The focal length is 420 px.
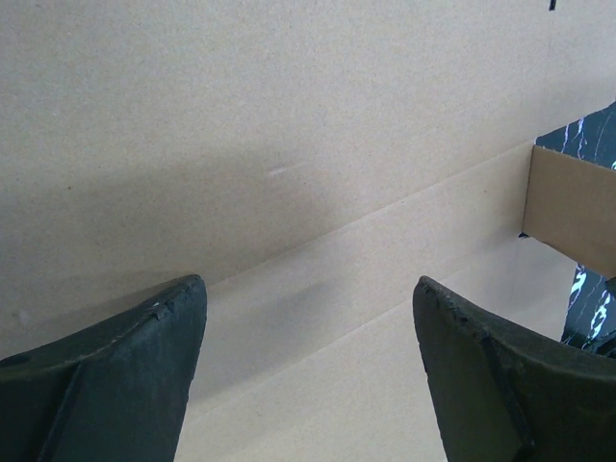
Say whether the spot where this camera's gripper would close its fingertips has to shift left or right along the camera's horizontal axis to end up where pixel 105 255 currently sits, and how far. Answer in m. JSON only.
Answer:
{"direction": "left", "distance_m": 0.062}

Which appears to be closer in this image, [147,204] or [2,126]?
[2,126]

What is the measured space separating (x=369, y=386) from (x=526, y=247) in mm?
127

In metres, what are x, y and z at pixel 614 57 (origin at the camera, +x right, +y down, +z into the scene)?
(0.164, -0.093, 0.217)

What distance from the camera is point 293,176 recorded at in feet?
0.493

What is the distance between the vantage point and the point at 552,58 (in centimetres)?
19.3

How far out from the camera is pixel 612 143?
25.6cm

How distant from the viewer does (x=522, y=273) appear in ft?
0.861

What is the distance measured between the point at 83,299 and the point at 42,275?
0.014m

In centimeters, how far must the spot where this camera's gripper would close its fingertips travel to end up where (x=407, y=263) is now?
7.1

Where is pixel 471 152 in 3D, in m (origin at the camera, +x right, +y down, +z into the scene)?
(0.076, -0.036, 0.191)

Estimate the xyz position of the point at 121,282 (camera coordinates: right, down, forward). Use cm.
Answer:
(-6.0, 1.7, 13.4)

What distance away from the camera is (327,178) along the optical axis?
6.22 inches

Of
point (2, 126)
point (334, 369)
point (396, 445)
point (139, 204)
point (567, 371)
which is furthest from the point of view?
point (396, 445)

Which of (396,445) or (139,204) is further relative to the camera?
(396,445)

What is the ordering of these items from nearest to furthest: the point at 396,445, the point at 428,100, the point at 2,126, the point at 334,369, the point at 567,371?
1. the point at 567,371
2. the point at 2,126
3. the point at 428,100
4. the point at 334,369
5. the point at 396,445

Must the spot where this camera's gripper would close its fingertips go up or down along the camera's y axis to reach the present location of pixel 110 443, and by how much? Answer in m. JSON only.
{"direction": "down", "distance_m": 0.022}

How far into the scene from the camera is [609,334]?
410mm

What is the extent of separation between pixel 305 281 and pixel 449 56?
0.107 m

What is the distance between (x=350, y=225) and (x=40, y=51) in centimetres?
11.7

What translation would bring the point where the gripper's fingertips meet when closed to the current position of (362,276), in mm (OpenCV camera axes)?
(25, 2, 40)

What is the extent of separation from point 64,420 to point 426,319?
0.100 metres

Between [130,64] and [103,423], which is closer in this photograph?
[103,423]

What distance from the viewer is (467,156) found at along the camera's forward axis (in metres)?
0.192

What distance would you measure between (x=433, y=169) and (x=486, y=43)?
0.180 ft

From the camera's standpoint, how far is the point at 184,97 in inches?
4.78

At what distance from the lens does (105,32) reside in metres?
0.106
